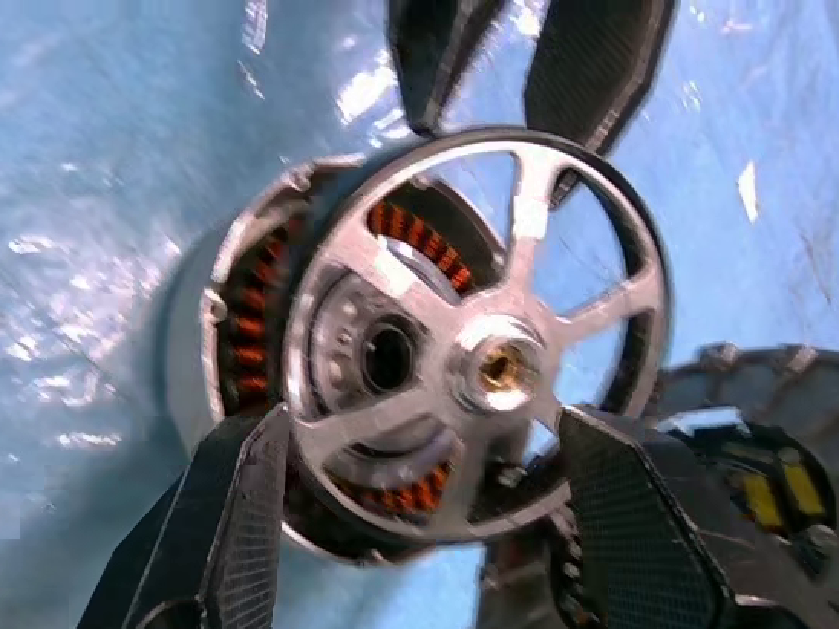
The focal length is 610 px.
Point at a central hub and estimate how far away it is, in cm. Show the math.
Pixel: (493, 366)
Opposite edges: (495, 317), (495, 410)
Apparent span = 410 − 317 = 93 px
Actual span ≈ 1.6 cm
Depth = focal length × actual span / apparent span = 610 × 1.6 / 93 = 10.5 cm
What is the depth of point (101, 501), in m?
0.13
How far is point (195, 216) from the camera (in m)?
0.15
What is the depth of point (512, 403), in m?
0.11
